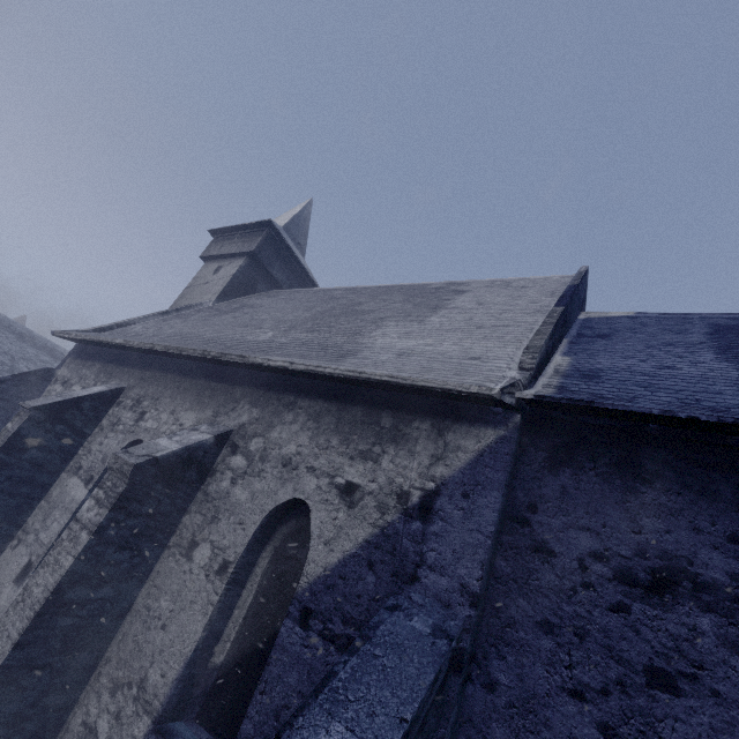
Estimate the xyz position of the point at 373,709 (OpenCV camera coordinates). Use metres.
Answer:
(0.03, 2.36, 2.57)

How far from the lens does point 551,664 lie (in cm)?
322

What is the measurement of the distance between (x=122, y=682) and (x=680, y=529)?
6.39m

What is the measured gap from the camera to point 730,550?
312 cm

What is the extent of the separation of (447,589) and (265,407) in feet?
12.8

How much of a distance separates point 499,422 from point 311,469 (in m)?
2.54

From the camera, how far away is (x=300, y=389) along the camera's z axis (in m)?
6.01

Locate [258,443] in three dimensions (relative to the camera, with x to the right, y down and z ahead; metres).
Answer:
(-1.74, 1.16, 5.75)

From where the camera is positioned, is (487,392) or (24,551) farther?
(24,551)

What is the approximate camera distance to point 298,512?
516 cm

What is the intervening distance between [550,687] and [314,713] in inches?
80.2

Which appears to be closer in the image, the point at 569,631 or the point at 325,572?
the point at 569,631

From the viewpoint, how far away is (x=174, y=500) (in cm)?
547

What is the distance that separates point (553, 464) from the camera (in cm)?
407

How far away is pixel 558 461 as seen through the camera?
407 cm

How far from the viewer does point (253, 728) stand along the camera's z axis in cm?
363

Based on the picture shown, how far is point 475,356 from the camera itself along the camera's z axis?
539cm

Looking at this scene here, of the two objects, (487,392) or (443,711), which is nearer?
(443,711)

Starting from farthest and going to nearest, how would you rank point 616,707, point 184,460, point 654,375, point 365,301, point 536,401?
point 365,301 > point 184,460 > point 654,375 > point 536,401 > point 616,707

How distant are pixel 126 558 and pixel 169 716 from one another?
1889 mm

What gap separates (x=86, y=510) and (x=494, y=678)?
5265mm

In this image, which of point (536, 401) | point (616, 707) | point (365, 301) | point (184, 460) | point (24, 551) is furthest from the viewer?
point (365, 301)

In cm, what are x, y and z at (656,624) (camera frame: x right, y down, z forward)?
(239, 212, 307)
